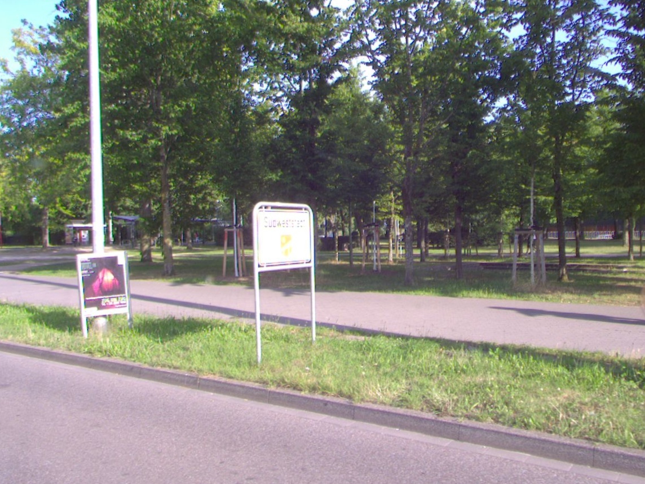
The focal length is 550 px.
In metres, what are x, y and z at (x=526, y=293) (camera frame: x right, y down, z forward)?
(4.06, 0.99, 10.67)

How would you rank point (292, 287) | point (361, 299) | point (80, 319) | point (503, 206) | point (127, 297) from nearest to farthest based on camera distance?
point (127, 297), point (80, 319), point (361, 299), point (292, 287), point (503, 206)

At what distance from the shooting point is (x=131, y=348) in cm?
755

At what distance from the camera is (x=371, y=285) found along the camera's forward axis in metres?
13.2

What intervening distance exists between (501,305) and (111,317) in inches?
252

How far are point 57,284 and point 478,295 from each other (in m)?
11.7

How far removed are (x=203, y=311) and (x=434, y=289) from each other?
16.1 feet

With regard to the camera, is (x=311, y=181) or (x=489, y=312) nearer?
(x=489, y=312)

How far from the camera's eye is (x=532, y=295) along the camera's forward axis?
1039 centimetres

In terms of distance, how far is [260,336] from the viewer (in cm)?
753

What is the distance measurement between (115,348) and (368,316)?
12.2 ft

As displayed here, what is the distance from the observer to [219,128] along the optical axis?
62.2 feet

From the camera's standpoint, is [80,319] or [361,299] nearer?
[80,319]

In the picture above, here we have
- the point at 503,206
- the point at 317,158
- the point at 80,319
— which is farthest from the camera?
the point at 503,206

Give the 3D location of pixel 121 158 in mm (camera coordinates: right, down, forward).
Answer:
(-6118, -2464, 17809)

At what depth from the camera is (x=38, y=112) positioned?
2482 centimetres

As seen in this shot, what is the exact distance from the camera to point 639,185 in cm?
998

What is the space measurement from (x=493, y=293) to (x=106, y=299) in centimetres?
704

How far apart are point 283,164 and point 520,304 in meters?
7.11

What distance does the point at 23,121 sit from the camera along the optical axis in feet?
73.7

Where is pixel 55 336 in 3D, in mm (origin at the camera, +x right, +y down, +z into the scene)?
(-3965, 1363, 8747)

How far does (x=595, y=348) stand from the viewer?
242 inches

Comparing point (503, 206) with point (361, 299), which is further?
point (503, 206)
